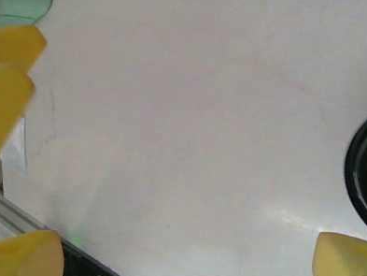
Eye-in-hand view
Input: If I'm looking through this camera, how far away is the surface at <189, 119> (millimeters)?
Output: 351 mm
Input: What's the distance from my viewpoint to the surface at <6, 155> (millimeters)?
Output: 662 mm
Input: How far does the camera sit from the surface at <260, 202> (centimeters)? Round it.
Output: 31 cm
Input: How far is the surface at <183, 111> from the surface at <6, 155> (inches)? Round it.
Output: 18 in
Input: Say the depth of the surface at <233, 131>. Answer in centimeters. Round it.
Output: 32 cm
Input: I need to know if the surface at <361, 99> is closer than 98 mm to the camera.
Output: nope
